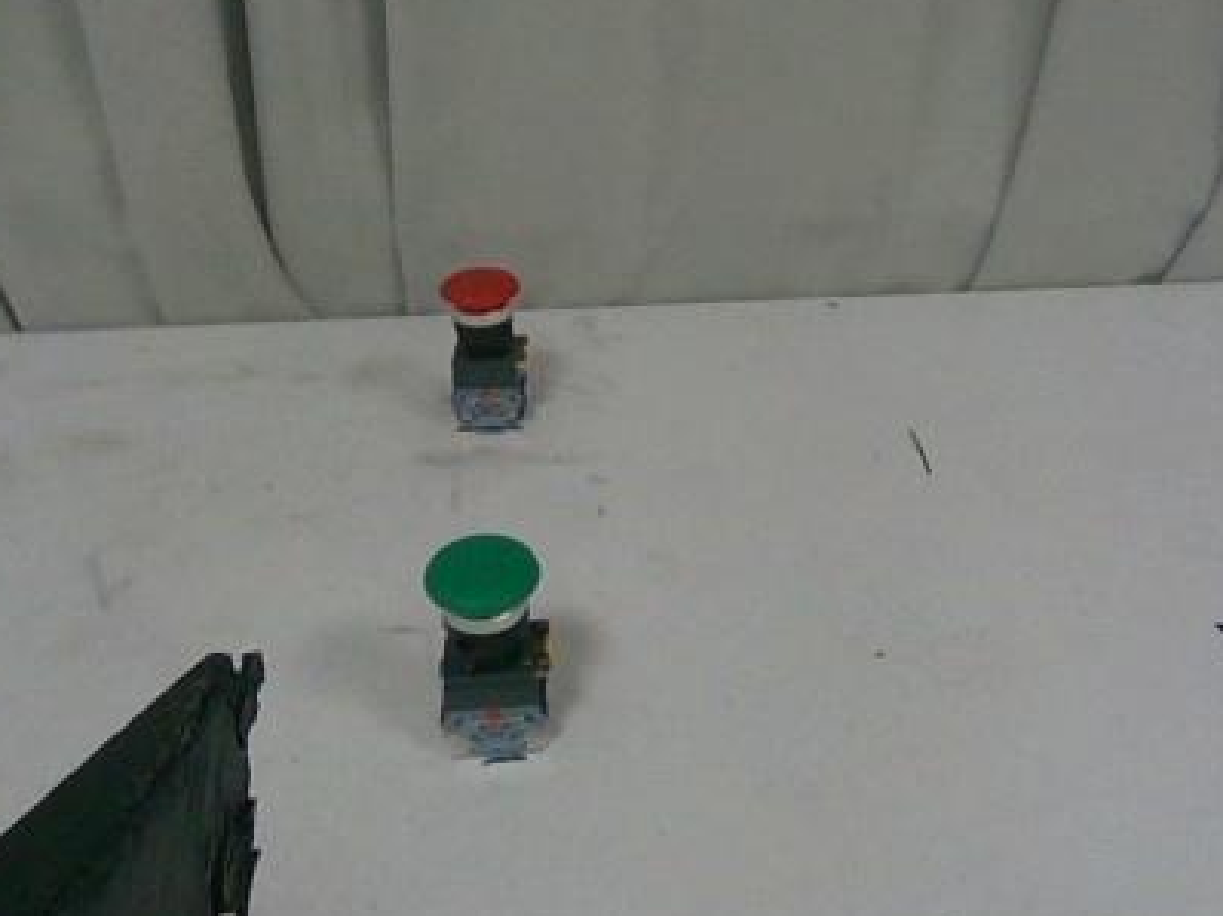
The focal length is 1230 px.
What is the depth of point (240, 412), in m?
0.628
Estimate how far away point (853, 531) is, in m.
0.530
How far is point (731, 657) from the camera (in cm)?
46.6
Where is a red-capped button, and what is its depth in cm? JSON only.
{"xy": [479, 292], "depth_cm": 57.5}
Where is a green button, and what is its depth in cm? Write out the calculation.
Position in the image: (479, 577)
Edges: (432, 601), (530, 552)
Apparent span = sqrt((530 - 432)^2 + (601 - 552)^2) = 110 px
Actual span: about 3.6 cm
Depth = focal length * actual span / apparent span = 1230 * 3.6 / 110 = 40.3 cm
